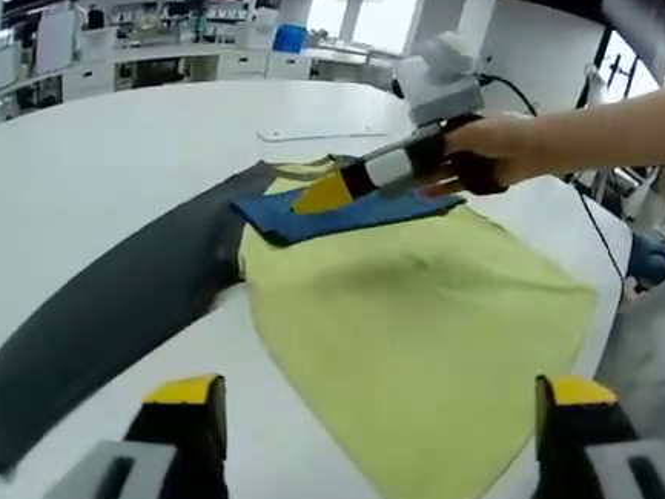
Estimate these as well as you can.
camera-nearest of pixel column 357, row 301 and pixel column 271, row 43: pixel column 357, row 301
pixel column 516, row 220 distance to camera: 0.47 metres
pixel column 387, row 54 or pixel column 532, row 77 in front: pixel column 387, row 54
